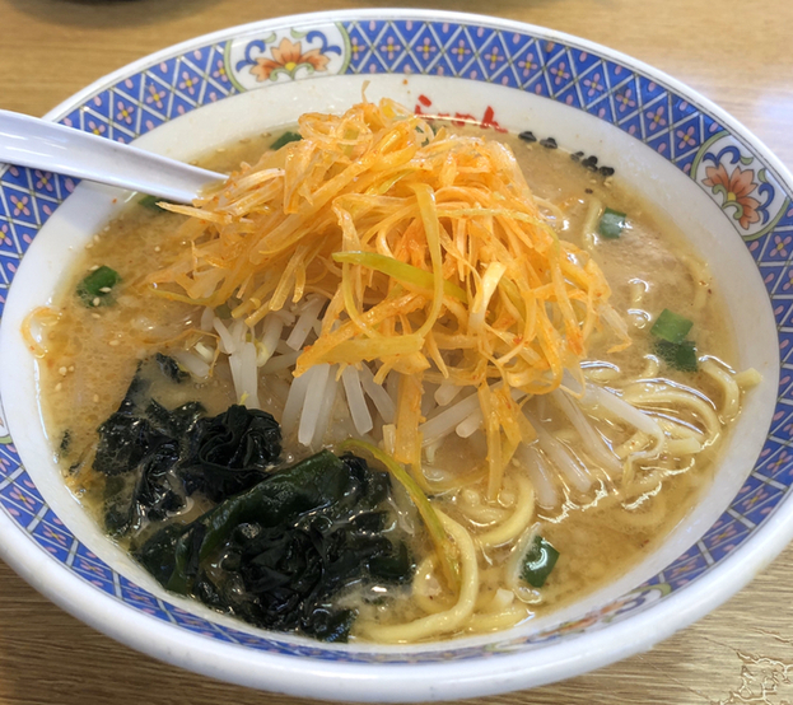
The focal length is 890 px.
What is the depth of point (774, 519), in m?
0.178
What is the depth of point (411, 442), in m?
0.209
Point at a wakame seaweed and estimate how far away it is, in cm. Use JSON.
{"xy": [287, 547], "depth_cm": 19.3}
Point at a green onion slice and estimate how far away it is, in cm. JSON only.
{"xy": [539, 563], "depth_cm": 20.2}
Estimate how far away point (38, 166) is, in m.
0.240
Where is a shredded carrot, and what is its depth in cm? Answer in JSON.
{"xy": [401, 265], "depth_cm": 20.1}
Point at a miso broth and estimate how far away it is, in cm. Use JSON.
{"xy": [457, 458], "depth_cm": 22.2}
